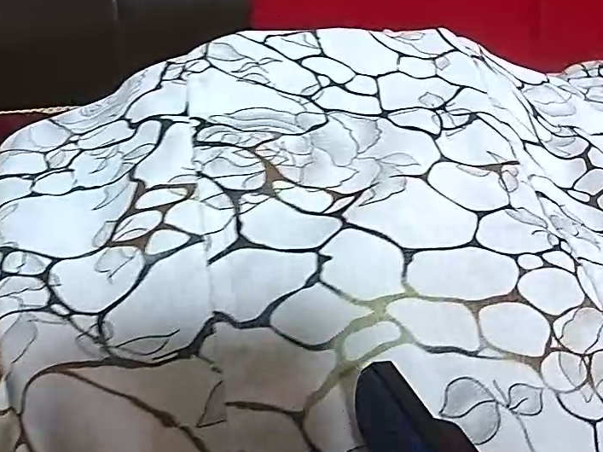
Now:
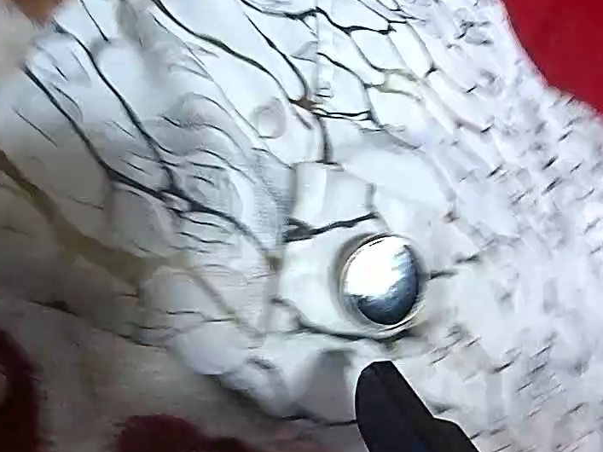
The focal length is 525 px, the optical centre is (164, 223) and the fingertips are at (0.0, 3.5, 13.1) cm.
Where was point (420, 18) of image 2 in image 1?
[368, 183]
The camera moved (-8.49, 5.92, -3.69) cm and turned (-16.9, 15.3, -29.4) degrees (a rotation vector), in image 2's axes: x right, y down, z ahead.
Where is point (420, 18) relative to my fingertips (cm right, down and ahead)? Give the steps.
Same point in image 1: (368, 183)
Lens distortion: too large to triangulate
Depth by eye ~ 21.6 cm
Right of the camera ~ 12.3 cm
Down from the camera ~ -9.9 cm
From the fingertips = (right, down, depth) - fingertips = (12.3, -9.9, 21.6) - (0.0, 3.5, 13.1) = (12.3, -13.4, 8.5) cm
Is that point where the fingertips would close? no
